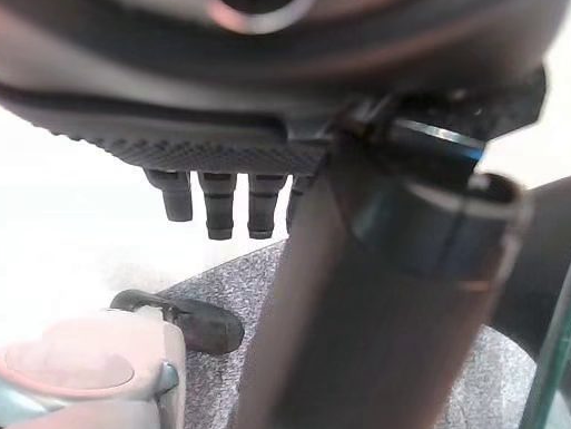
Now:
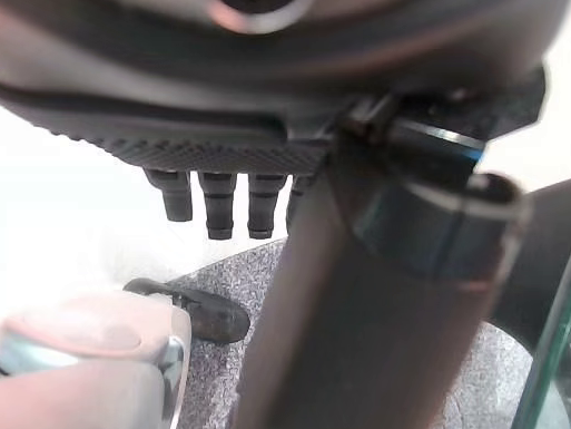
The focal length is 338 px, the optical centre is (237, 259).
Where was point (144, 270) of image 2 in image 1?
[134, 280]
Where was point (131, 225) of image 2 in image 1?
[120, 236]
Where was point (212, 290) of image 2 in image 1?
[204, 299]
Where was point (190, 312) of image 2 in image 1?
[182, 326]
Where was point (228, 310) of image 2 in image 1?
[221, 320]
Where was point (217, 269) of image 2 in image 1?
[209, 277]
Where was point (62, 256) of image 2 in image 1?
[50, 270]
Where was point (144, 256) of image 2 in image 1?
[133, 267]
